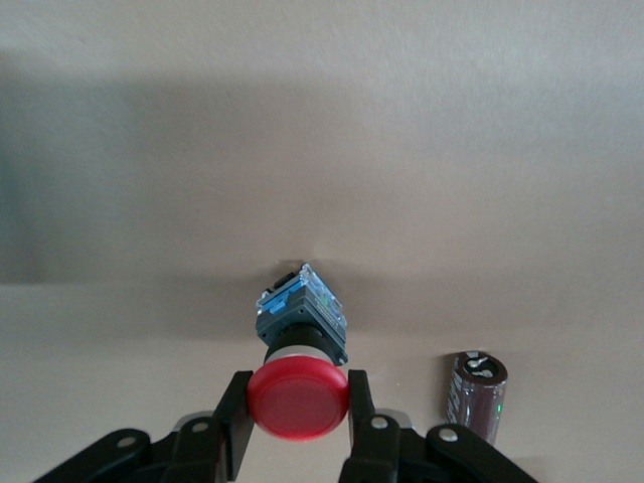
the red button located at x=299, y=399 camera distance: 14 cm
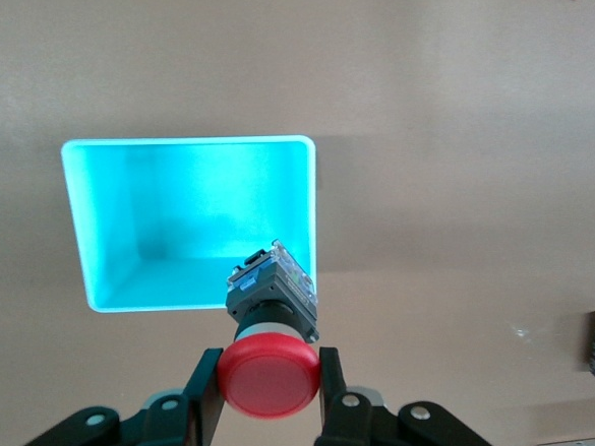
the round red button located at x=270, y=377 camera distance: 14 cm
